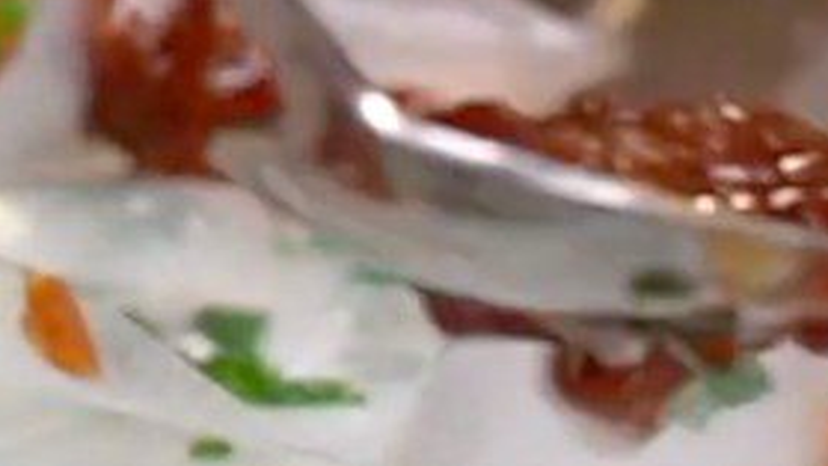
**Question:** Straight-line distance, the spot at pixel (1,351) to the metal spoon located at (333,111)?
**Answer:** Roughly 0.03 m.

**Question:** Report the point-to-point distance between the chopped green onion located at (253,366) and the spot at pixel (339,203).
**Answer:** 0.02 m

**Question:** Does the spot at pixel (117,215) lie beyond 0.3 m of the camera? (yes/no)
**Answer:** yes

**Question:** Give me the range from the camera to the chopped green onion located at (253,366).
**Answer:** Approximately 0.37 m.

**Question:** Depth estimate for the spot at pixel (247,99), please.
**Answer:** It's roughly 0.39 m from the lens.

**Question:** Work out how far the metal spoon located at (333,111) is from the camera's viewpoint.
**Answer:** The camera is 0.39 m from the metal spoon located at (333,111).

